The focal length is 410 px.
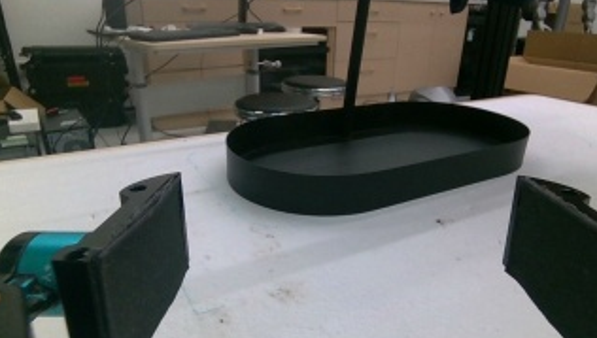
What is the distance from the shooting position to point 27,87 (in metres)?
2.552

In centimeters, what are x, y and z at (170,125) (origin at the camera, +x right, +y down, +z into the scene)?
(-81.2, -27.6, 263.8)

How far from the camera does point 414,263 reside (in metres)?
0.237

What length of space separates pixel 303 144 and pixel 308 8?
2146 millimetres

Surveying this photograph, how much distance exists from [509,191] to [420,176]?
8.7cm

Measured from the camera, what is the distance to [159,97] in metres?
1.887

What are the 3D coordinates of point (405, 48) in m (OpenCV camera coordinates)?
(0.724, -0.818, 2.777)

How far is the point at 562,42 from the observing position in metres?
1.674

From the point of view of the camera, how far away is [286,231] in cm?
26.8

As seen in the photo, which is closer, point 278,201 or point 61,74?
point 278,201

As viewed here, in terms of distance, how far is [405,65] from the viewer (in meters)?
2.825

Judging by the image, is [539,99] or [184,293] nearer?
[184,293]

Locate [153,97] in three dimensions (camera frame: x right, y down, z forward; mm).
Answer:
(-653, -324, 1872)

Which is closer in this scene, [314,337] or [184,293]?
[314,337]

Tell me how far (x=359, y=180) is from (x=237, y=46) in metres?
1.359

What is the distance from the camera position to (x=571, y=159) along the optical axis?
15.88 inches

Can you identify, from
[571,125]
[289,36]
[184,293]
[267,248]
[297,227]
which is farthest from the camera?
[289,36]

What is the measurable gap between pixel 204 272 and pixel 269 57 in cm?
224.0

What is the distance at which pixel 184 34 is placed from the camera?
4.867 feet

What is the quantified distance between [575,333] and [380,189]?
21.6cm

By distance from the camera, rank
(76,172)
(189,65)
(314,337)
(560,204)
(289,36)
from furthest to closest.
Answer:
(189,65) > (289,36) > (76,172) > (314,337) > (560,204)

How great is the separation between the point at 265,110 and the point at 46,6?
6.942ft

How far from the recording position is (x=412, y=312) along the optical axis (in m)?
0.198
